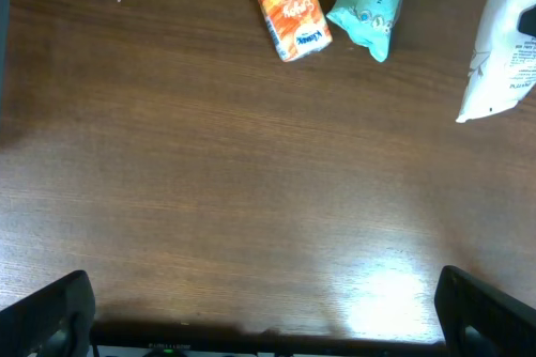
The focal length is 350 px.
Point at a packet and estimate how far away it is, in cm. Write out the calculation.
Location: (365, 13)
Edge pixels: (336, 1), (396, 18)
Span in the image = √((396 − 336)² + (18 − 1)²) = 62 px
Physical span ≈ 6.2 cm
Depth = focal length × physical span / span in the image = 350 × 6.2 / 62 = 35.0 cm
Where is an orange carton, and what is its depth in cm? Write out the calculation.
Location: (289, 2)
Edge pixels: (267, 26), (318, 7)
Span in the image = √((318 − 267)² + (26 − 7)²) = 54 px
Physical span ≈ 5.4 cm
Depth = focal length × physical span / span in the image = 350 × 5.4 / 54 = 35.0 cm
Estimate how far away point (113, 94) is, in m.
0.352
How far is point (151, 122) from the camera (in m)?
0.361
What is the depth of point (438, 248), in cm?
43.3
